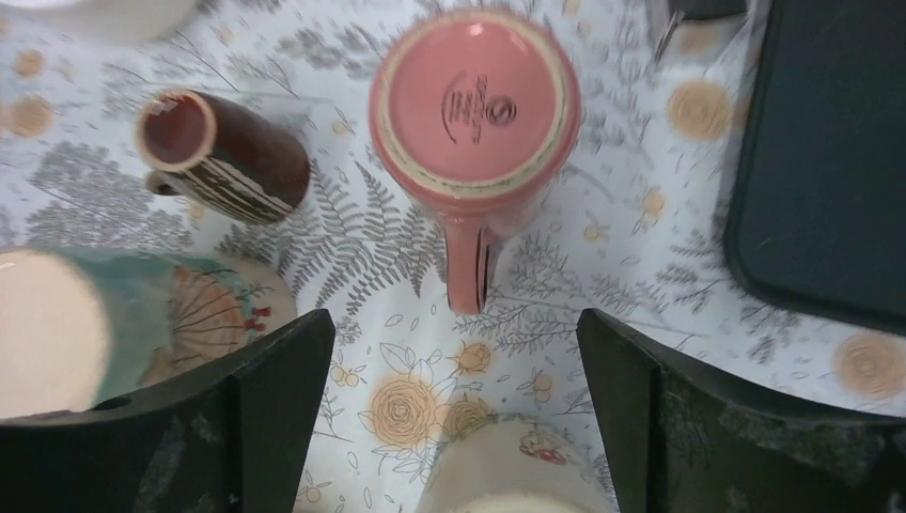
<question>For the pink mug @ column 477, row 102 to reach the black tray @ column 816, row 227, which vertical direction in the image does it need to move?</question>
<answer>down</answer>
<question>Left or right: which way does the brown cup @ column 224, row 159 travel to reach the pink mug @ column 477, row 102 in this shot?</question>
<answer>right</answer>
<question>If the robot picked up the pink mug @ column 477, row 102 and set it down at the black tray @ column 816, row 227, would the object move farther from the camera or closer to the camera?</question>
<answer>farther</answer>
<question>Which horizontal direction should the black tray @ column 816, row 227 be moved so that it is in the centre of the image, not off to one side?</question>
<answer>left</answer>
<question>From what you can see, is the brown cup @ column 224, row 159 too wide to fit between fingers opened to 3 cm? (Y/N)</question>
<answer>Y</answer>
